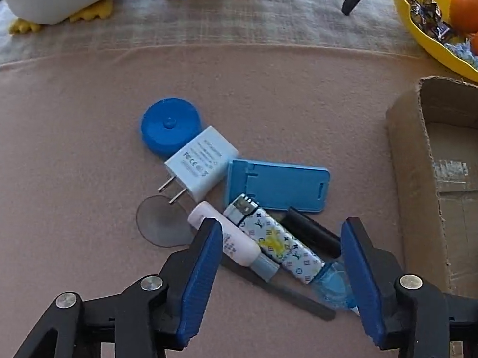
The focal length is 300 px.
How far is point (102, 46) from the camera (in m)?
0.258
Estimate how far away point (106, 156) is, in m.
0.216
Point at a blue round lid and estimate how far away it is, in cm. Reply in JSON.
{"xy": [170, 123], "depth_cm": 22.5}
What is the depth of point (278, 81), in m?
0.278
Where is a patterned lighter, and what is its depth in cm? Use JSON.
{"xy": [277, 242], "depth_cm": 20.6}
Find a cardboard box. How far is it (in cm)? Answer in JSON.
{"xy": [467, 167], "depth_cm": 27.6}
